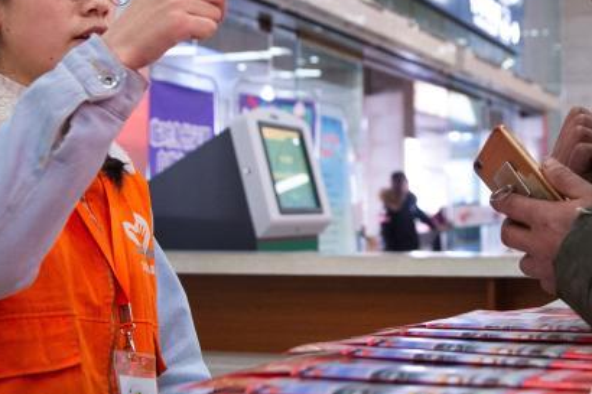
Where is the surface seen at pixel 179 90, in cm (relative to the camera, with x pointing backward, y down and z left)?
(-612, -65, 70)

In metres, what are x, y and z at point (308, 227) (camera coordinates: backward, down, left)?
(-3.40, 0.10, -0.04)

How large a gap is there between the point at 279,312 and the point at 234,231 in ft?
1.05

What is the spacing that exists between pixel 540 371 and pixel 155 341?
0.81 metres

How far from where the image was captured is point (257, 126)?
10.6 ft

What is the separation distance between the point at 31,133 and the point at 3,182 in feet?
0.21

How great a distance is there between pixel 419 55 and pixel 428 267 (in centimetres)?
584

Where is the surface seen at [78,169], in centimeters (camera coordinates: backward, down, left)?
(-121, -3, 25)

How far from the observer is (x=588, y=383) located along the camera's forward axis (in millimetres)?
790

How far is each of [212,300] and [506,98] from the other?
30.3 feet

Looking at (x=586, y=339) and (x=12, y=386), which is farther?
(x=12, y=386)

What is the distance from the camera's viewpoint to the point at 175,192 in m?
3.39

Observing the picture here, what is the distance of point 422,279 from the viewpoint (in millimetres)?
2881

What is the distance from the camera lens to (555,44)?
548 inches

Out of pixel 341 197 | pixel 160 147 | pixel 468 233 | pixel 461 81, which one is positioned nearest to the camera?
pixel 160 147

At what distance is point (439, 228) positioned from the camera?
33.9ft

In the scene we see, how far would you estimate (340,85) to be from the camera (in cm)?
821

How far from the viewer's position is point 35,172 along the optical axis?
3.87ft

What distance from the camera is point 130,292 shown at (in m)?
1.48

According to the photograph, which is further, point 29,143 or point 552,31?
point 552,31

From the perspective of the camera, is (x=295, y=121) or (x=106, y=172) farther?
(x=295, y=121)

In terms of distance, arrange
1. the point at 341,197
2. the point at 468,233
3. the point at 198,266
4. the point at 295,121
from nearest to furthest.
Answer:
the point at 198,266 < the point at 295,121 < the point at 341,197 < the point at 468,233

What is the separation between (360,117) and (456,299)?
5.69m
